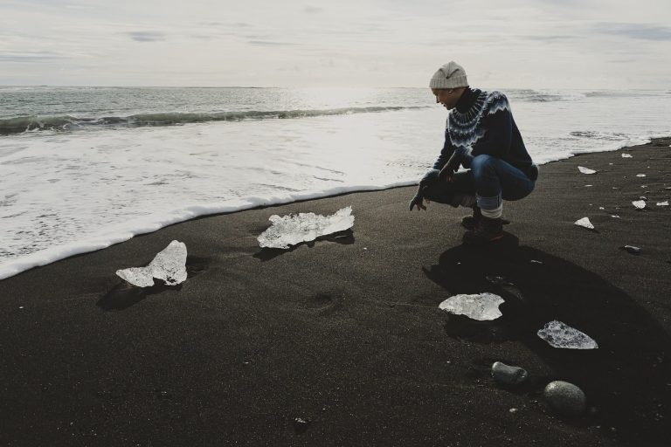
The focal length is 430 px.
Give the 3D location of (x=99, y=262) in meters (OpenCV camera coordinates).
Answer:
(-1.67, 0.28, 3.06)

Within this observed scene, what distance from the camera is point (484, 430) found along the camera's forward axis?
156cm

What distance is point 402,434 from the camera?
1.57 meters

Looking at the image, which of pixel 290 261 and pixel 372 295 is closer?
pixel 372 295

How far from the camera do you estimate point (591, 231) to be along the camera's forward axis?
11.5ft

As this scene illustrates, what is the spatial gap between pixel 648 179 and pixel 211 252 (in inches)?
204

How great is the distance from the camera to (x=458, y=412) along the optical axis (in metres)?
1.66

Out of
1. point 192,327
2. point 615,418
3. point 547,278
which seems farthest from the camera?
point 547,278

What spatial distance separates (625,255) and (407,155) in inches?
183

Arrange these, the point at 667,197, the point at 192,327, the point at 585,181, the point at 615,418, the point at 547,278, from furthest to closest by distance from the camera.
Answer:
the point at 585,181, the point at 667,197, the point at 547,278, the point at 192,327, the point at 615,418

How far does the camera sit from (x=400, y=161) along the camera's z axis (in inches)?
272

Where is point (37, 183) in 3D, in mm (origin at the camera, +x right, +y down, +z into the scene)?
(-3567, -475, 5168)

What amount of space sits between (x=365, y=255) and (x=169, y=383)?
1660mm

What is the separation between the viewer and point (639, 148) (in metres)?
7.73

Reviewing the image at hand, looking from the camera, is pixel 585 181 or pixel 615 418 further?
pixel 585 181

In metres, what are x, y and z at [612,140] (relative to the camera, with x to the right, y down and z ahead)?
(5.69, -1.70, 8.89)

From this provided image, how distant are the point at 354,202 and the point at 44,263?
2.73 m

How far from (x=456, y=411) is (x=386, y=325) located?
0.66 meters

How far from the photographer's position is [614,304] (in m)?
2.38

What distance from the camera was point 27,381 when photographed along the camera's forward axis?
1.87 metres

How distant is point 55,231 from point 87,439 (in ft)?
8.58

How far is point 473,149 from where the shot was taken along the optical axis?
320 cm

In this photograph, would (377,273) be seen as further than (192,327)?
Yes
